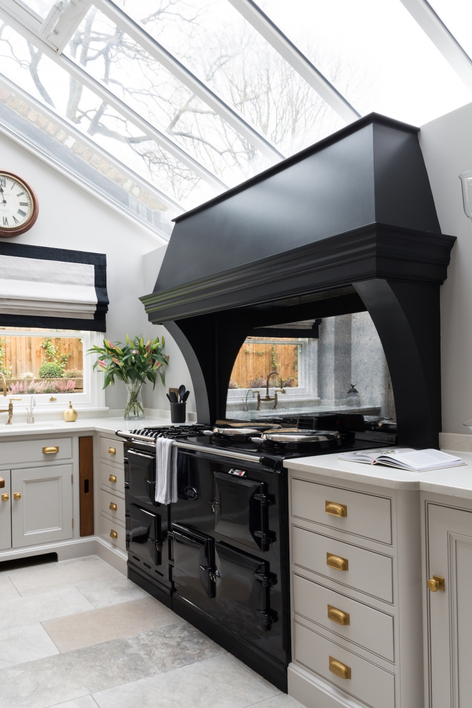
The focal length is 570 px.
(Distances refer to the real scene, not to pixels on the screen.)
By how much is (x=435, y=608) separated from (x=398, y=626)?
0.44ft

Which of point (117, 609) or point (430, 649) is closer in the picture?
point (430, 649)

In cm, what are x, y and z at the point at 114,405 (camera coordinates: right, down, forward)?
(-103, 44, 478)

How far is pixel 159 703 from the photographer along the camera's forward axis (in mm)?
2105

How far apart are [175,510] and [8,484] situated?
4.87 ft

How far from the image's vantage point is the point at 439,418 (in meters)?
2.28

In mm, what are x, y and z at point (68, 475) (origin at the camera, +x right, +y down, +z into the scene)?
(-1180, 861, 3977)

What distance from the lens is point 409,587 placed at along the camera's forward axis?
66.5 inches

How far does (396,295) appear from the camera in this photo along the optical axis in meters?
2.12

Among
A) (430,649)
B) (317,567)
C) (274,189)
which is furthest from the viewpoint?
(274,189)

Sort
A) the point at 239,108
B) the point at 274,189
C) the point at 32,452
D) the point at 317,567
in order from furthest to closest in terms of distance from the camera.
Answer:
the point at 32,452
the point at 239,108
the point at 274,189
the point at 317,567

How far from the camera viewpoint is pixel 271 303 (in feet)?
10.2

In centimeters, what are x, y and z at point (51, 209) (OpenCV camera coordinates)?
(-144, -113, 451)

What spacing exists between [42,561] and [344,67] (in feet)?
11.7

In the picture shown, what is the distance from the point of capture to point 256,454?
91.7 inches

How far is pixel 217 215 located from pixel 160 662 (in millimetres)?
2258

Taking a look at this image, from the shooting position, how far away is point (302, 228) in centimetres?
243

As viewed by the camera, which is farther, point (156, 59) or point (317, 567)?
point (156, 59)

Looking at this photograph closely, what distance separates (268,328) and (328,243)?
118 cm

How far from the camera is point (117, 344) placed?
472cm

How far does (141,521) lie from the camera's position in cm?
322

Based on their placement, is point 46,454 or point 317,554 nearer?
point 317,554

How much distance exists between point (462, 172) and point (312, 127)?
1010 mm
